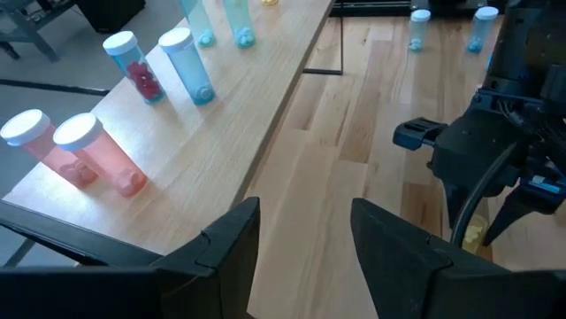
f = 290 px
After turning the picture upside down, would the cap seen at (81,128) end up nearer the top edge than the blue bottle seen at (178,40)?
Yes.
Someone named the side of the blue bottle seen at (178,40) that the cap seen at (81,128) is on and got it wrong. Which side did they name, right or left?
Right.
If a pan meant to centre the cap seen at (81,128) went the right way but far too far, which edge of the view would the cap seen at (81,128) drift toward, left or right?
Right.
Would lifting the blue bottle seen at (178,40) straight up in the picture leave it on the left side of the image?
Yes.
